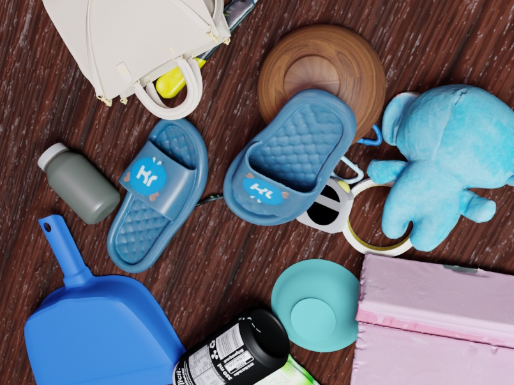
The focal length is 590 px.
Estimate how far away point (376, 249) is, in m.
0.67
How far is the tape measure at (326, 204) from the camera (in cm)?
68.7
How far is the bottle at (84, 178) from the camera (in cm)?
76.9
